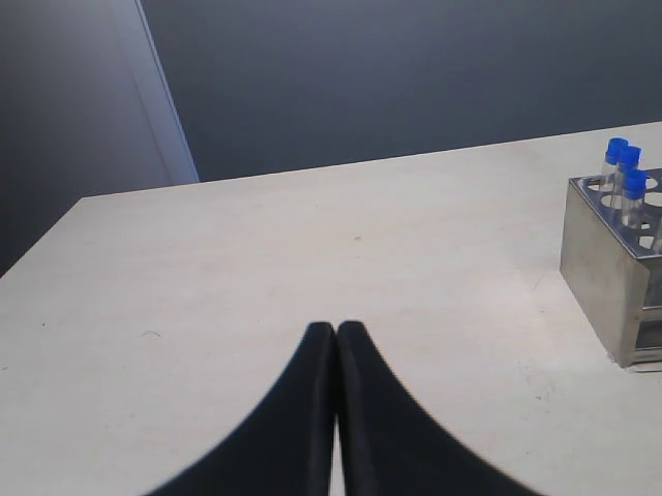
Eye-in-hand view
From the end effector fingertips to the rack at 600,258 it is 30.8 centimeters.
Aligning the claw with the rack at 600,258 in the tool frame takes 18.9 centimeters right and 7.7 centimeters down.
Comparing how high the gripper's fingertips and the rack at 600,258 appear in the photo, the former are lower.
